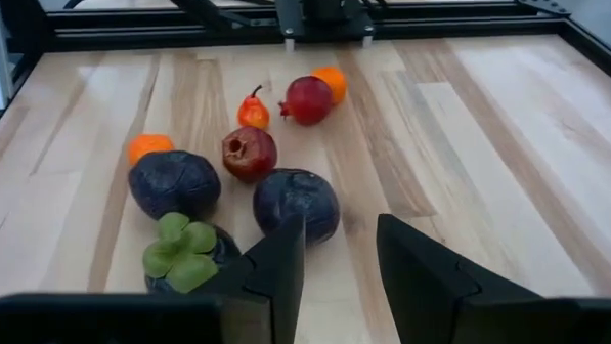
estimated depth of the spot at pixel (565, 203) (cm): 29.3
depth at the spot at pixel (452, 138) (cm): 34.3
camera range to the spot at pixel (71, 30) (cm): 42.1
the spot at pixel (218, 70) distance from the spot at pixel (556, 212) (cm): 38.2
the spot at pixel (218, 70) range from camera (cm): 40.6
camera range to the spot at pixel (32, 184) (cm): 28.7
